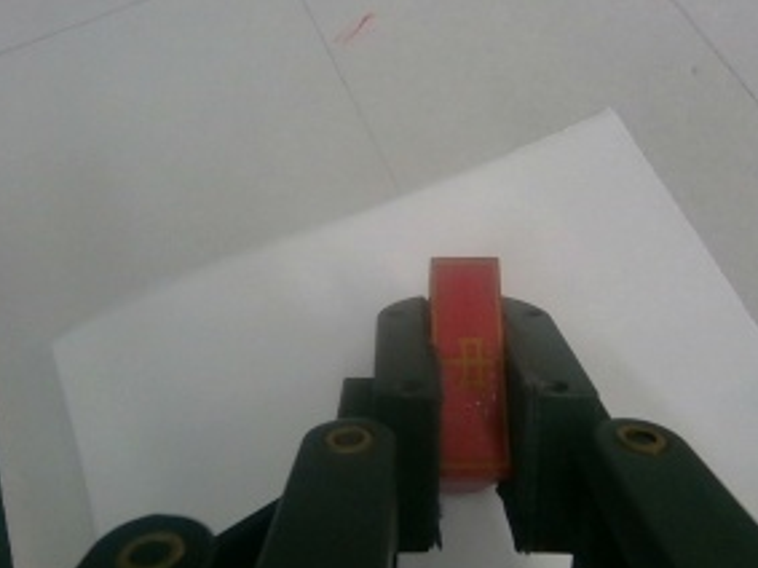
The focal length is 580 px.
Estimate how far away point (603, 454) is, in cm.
6.7
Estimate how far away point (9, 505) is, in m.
0.12
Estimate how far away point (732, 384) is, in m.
0.12
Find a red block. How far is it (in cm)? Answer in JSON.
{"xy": [464, 277], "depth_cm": 9.6}
